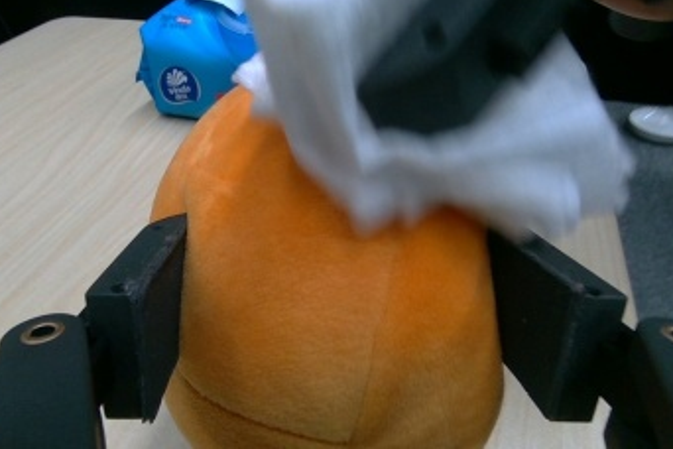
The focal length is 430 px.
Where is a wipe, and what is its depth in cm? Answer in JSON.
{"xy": [467, 162], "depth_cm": 6.3}
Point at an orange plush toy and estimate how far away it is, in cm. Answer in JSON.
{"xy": [309, 310], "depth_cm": 7.0}
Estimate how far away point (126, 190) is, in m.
0.275
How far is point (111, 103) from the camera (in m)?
0.360
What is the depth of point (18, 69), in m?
0.427
